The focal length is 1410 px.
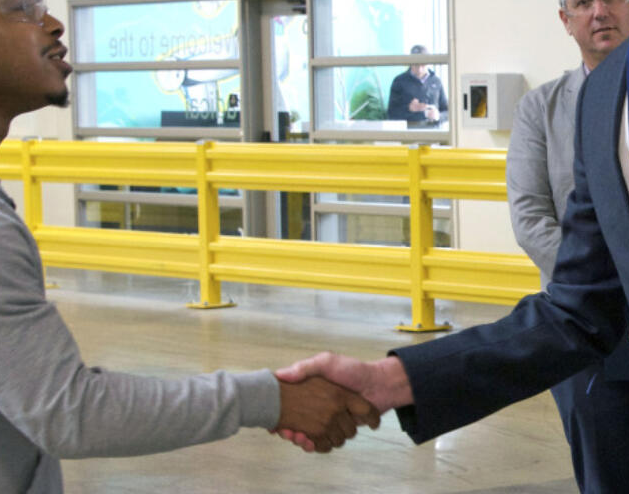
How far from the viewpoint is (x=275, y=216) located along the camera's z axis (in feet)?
46.0

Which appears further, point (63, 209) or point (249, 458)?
point (63, 209)

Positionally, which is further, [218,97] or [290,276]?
[218,97]

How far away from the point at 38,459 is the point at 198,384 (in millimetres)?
281

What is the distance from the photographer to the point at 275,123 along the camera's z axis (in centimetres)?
1405

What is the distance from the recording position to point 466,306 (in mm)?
11342

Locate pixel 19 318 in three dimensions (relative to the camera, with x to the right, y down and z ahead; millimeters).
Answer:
(-429, 104, 2073)

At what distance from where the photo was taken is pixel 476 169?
381 inches

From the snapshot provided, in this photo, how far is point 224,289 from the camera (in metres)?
12.6

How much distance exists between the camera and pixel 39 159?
12.9 metres

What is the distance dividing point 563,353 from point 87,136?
13206 millimetres

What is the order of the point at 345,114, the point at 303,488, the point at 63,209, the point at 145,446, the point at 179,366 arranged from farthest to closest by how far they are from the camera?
the point at 63,209, the point at 345,114, the point at 179,366, the point at 303,488, the point at 145,446

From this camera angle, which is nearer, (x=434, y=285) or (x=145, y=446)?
(x=145, y=446)

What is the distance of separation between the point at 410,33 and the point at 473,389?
33.4ft

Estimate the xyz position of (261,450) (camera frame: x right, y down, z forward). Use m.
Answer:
(-0.26, 1.00, 7.02)

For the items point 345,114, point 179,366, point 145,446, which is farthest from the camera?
point 345,114

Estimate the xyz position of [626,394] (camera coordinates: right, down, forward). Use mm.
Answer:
(882, 418, 3983)

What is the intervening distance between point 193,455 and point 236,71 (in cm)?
756

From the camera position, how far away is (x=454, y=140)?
12.3m

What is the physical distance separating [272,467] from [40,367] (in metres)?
4.69

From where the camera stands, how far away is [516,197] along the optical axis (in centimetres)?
461

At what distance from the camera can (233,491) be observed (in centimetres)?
630

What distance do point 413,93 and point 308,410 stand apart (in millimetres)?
10193
